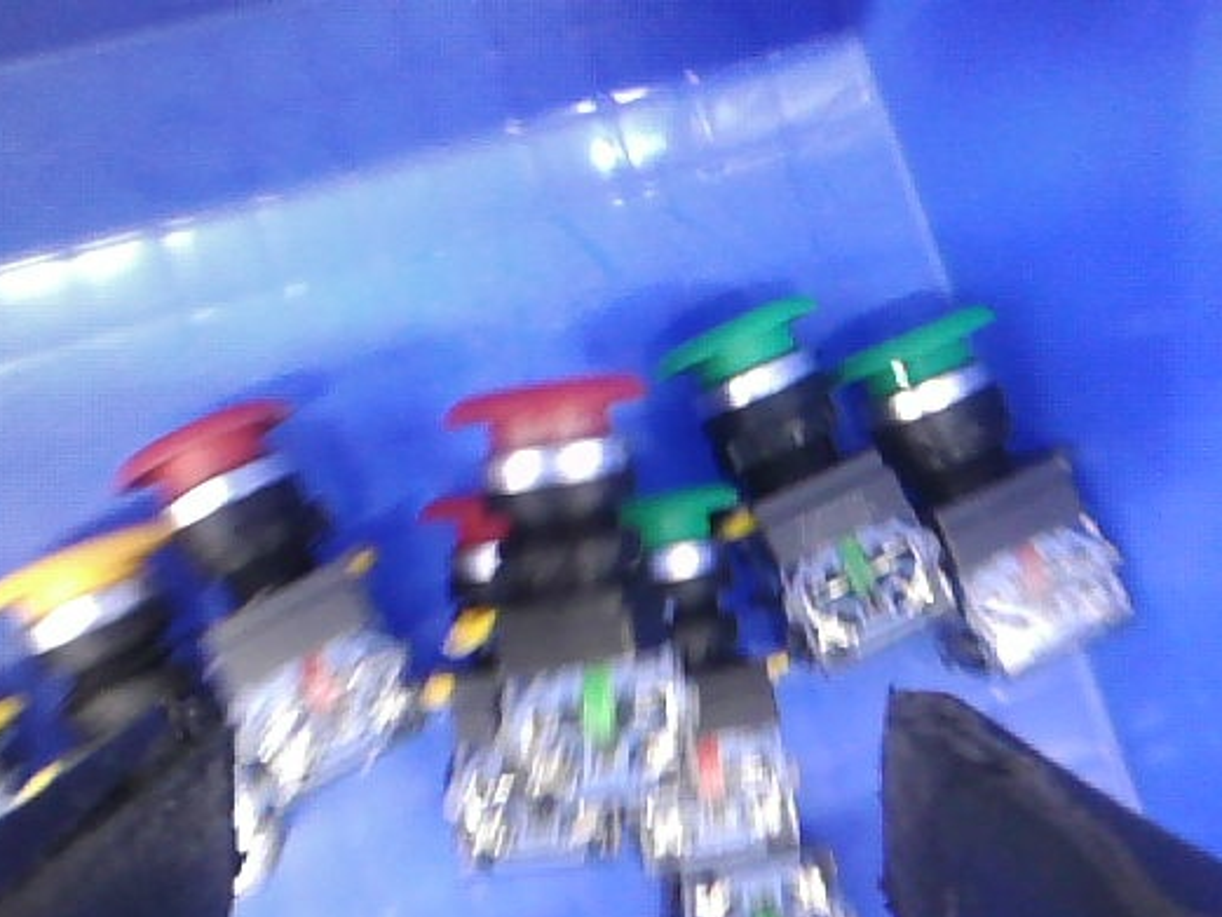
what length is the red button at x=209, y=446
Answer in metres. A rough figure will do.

0.04 metres.

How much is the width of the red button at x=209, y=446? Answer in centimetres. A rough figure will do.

1 centimetre.

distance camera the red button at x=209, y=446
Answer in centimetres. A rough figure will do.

23 centimetres.

